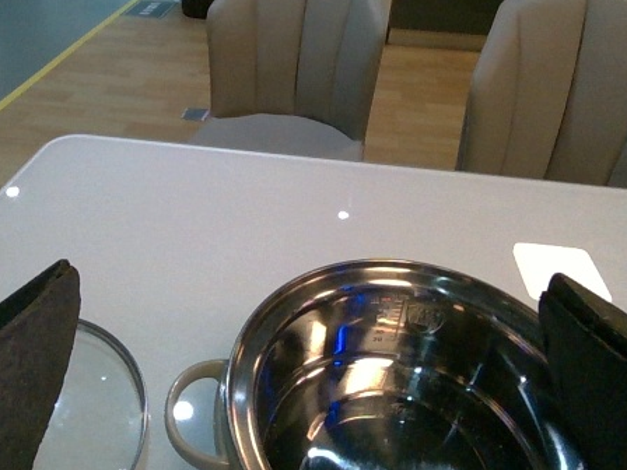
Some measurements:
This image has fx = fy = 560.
Looking down the gripper's axis, the fingertips are behind the pot seen at (x=412, y=385) by 207 mm.
To line the gripper up with the pot seen at (x=412, y=385), it needs to move 111 mm to the right.
To point right at the pot seen at (x=412, y=385), the image-frame shift for the gripper is down.
